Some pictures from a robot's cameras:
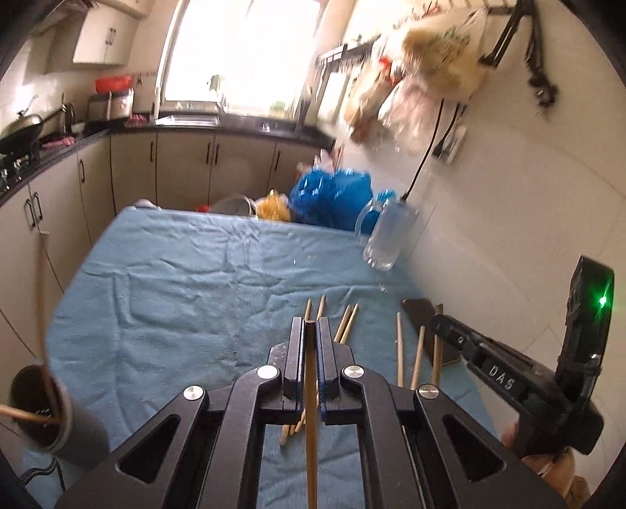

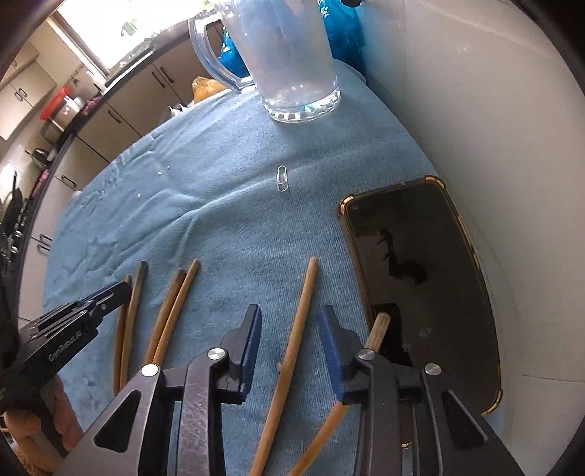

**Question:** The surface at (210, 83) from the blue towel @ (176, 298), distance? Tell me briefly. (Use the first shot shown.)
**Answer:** That's roughly 1.614 meters.

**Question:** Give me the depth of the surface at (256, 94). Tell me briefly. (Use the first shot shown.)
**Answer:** It's about 1.541 meters away.

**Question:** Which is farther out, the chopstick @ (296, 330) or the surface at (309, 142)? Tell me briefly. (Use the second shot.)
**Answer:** The surface at (309, 142) is the more distant one.

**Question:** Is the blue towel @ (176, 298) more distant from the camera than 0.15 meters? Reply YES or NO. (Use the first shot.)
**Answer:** YES.

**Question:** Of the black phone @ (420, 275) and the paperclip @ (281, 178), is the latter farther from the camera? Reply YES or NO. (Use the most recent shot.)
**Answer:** YES.

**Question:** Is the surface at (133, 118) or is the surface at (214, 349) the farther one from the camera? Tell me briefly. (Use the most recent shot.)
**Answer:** The surface at (133, 118) is more distant.

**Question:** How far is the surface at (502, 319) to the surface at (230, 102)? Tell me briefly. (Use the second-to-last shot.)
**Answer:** My estimate is 2.095 meters.

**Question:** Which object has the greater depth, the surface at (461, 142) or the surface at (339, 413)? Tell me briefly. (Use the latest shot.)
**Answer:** The more distant is the surface at (461, 142).

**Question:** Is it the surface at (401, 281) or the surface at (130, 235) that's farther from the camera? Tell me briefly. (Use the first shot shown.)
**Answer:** The surface at (401, 281) is more distant.

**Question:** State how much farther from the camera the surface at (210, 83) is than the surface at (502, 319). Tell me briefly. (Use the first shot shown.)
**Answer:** That's about 0.808 meters.

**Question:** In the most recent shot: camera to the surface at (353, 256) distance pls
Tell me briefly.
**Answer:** About 0.129 meters from the camera.

